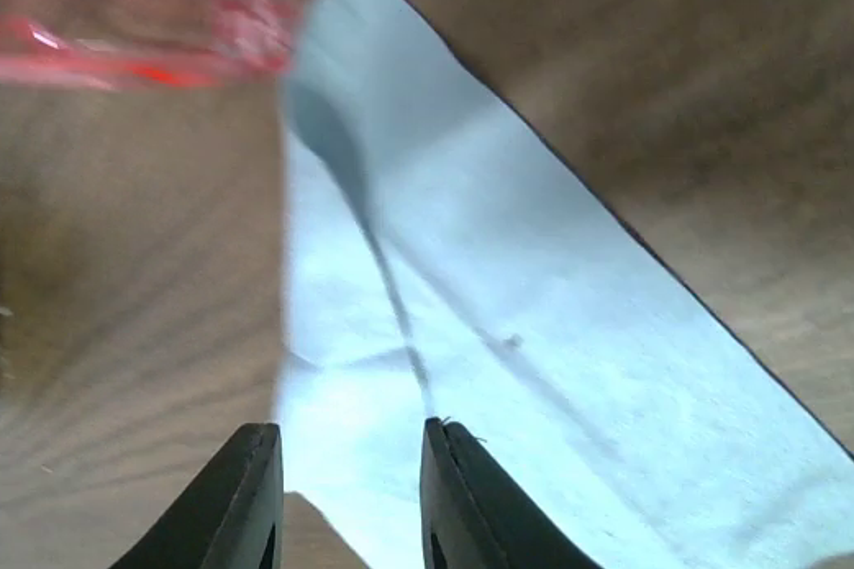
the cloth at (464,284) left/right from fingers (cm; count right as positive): +2.3
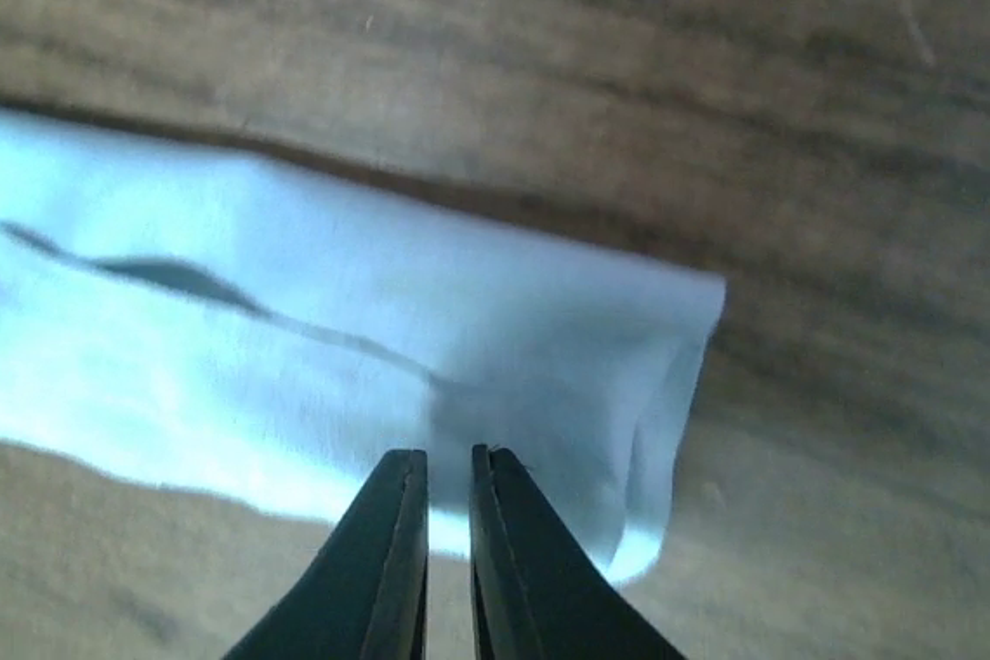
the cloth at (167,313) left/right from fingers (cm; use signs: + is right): -4.2
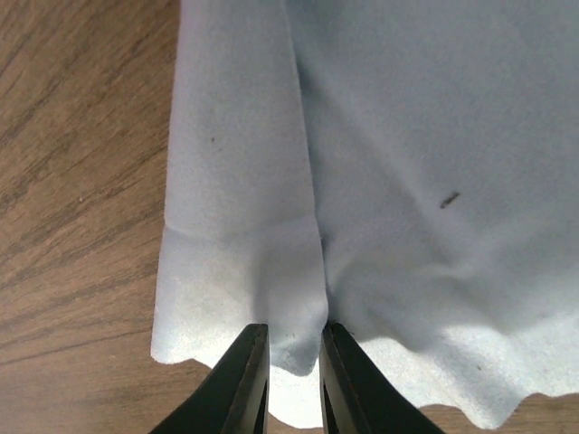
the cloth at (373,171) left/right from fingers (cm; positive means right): +1.4
